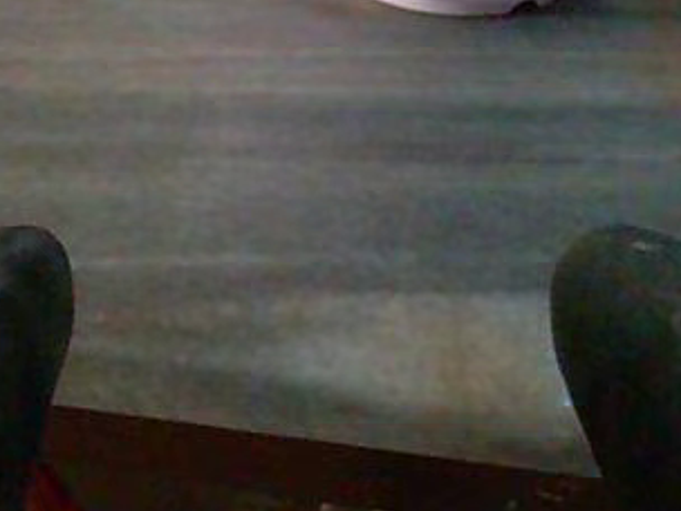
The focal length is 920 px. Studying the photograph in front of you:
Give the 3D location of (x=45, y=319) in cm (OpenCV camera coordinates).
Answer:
(-2.9, 0.6, 8.9)

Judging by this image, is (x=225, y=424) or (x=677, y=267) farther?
(x=225, y=424)

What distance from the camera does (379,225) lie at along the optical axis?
16.3 cm

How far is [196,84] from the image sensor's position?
0.193m

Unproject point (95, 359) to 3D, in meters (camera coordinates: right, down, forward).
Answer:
(-0.038, 0.016, 0.138)

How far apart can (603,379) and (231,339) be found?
2.57 inches

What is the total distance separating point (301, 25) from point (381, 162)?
0.183 ft

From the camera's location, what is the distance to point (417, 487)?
137mm

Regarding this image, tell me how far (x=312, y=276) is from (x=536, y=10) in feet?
0.355

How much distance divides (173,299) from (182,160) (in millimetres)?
37

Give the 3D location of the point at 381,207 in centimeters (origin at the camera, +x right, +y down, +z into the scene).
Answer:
(0.7, -0.9, 16.6)

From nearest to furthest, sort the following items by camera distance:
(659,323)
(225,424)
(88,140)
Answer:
1. (659,323)
2. (225,424)
3. (88,140)

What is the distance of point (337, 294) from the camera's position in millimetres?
150

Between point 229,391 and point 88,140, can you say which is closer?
point 229,391

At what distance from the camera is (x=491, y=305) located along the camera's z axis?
15.0cm

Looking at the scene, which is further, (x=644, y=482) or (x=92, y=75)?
(x=92, y=75)

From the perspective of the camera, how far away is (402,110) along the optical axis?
7.46 inches

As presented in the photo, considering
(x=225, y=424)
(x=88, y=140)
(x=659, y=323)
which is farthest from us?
(x=88, y=140)

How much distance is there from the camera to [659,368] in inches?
3.17

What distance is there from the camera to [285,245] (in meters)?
0.157

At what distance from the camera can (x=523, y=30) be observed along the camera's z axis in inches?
8.49

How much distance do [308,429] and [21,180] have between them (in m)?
0.075
